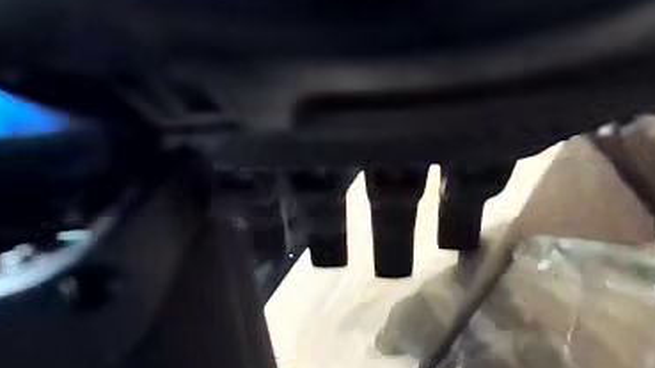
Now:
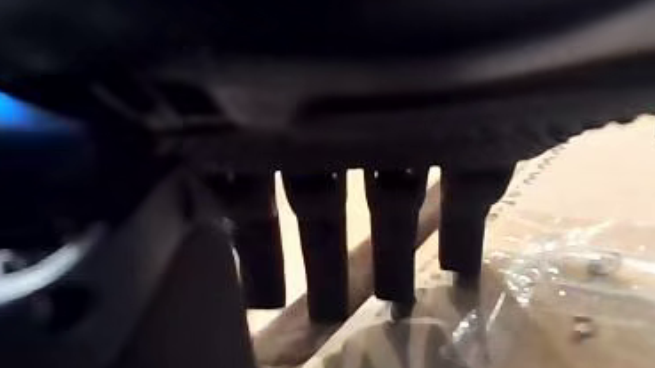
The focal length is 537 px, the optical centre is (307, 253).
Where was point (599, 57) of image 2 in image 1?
on the gripper
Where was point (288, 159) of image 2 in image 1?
on the gripper
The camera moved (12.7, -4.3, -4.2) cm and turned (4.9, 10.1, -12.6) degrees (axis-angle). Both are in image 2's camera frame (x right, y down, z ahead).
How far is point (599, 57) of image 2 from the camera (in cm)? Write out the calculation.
In image 1: it moves with the camera, so can't triangulate
Depth ~ 5.2 cm
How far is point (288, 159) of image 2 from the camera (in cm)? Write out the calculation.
In image 1: it moves with the camera, so can't triangulate
Depth ~ 6.1 cm
